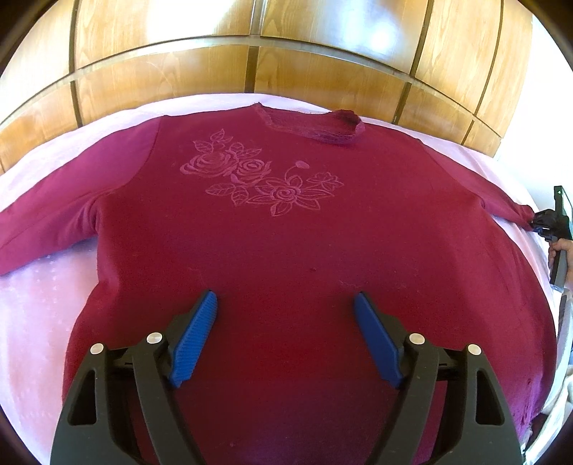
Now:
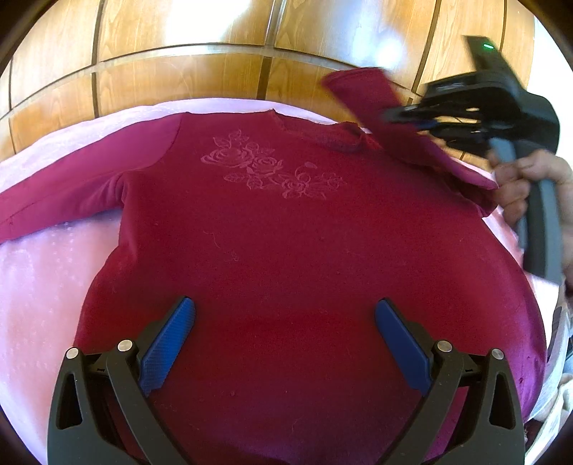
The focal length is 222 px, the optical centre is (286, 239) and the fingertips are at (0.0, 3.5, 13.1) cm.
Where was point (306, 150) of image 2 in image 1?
[296, 146]
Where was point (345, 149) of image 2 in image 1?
[340, 141]
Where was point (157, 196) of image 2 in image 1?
[131, 222]
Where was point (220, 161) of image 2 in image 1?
[202, 170]
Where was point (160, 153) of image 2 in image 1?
[138, 166]
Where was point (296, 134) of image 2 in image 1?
[284, 129]
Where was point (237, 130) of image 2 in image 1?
[219, 130]
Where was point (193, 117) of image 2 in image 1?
[172, 121]
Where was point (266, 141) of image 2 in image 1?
[252, 140]
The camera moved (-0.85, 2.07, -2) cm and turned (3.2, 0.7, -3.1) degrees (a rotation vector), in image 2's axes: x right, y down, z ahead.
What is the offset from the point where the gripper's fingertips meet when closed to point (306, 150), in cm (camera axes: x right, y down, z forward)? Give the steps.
Same point in image 1: (296, 146)
Lens distortion: too large to triangulate
Estimated depth: about 23.4 cm
Right of the camera: about 2.2 cm
Down from the camera: about -10.0 cm
From the fingertips = (right, down, depth) - fingertips = (2.2, -10.0, 23.4) - (0.0, 3.5, 13.1) = (2.2, -13.5, 10.3) cm
Between the fingers? no
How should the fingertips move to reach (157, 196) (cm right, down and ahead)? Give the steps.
Same point in image 1: (131, 222)
Lens distortion: large, but it has little effect on this depth
With the camera's turn undone = (131, 222) rotated by (-3.2, -0.7, 3.1) degrees = (128, 226)
Shift in y = 226 - 196 = 30 px
Pixels from centre = 226 - 239 = -13 px
Depth = (focal length * move down - pixels from centre * move ahead) / shift = (222 * 2.07 - (-13) * (-2)) / 30 = (459.54 - 26) / 30 = 433.54 / 30 = 14.5 cm
Right of the camera: about -9.8 cm
Down from the camera: about -3.2 cm
From the fingertips = (right, down, depth) - fingertips = (-9.8, -3.2, 14.5) - (0.0, 3.5, 13.1) = (-9.8, -6.7, 1.4) cm
Between the fingers? no
